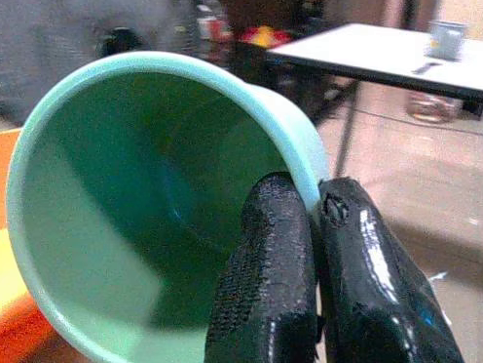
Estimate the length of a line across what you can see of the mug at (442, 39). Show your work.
Real span ≈ 7.0 cm
Endpoints: (430, 38), (461, 42)
Apparent span = √((461 - 430)² + (42 - 38)²) = 31 px
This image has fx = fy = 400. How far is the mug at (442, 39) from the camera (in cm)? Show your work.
Distance from the camera = focal length · real span / apparent span = 400 · 7.0 / 31 = 90.3 cm
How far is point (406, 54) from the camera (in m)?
0.949
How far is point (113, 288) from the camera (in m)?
0.115
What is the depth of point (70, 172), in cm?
10.7
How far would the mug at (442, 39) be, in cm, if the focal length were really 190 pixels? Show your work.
Distance from the camera = focal length · real span / apparent span = 190 · 7.0 / 31 = 42.9 cm
